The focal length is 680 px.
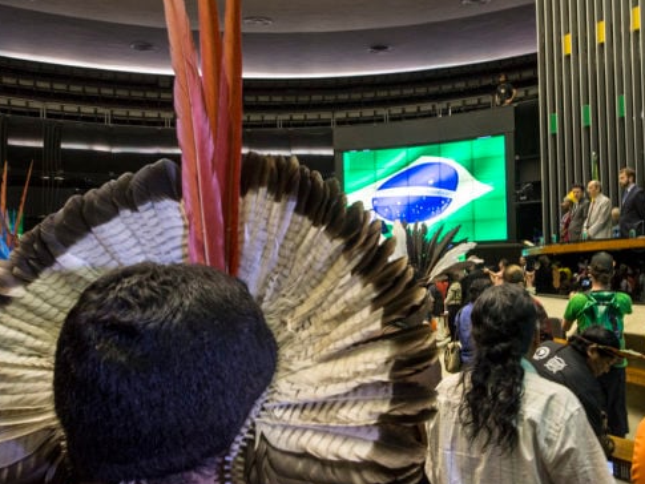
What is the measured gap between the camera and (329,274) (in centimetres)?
67

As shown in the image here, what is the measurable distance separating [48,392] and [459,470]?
1.23m

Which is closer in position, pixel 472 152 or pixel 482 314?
pixel 482 314

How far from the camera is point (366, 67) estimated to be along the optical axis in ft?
45.9

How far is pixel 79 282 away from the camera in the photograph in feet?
2.28

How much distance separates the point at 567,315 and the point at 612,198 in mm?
6610

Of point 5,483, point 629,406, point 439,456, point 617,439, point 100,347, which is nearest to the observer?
point 100,347

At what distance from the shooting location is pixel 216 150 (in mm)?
688

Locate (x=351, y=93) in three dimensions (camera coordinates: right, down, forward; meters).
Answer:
(0.58, -2.90, 13.34)

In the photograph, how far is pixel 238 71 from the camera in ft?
2.36

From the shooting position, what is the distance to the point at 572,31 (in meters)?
9.76

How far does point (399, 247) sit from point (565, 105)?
8660 millimetres

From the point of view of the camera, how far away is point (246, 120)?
12.6 meters

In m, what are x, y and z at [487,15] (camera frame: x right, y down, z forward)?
(2.85, -3.91, 11.57)

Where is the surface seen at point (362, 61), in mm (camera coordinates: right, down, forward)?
(818, -3638, 13752)

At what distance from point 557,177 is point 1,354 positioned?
33.6 feet

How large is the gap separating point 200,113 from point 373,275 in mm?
235

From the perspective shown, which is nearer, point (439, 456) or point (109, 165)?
point (439, 456)

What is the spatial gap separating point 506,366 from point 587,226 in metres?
5.84

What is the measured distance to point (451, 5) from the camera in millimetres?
11026

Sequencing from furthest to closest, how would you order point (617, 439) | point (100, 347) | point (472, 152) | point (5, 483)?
point (472, 152) → point (617, 439) → point (5, 483) → point (100, 347)

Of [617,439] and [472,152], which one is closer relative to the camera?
[617,439]

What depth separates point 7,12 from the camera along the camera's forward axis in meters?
11.3
